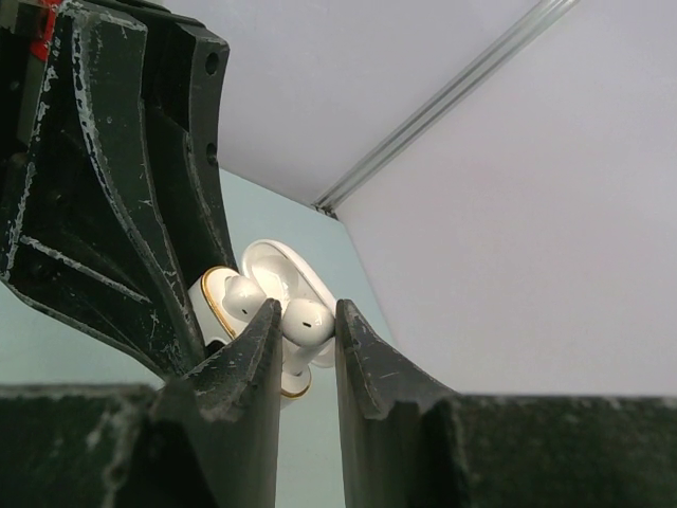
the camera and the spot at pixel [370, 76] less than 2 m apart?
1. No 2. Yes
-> 2. Yes
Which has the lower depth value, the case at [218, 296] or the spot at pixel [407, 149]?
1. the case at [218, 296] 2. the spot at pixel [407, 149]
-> 1. the case at [218, 296]
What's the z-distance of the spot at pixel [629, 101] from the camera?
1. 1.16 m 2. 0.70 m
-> 2. 0.70 m
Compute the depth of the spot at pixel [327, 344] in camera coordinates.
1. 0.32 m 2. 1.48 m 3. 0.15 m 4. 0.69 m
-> 3. 0.15 m
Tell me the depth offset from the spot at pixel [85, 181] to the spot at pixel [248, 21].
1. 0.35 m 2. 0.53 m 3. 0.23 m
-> 2. 0.53 m
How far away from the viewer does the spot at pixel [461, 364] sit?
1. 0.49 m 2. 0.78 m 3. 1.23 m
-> 2. 0.78 m
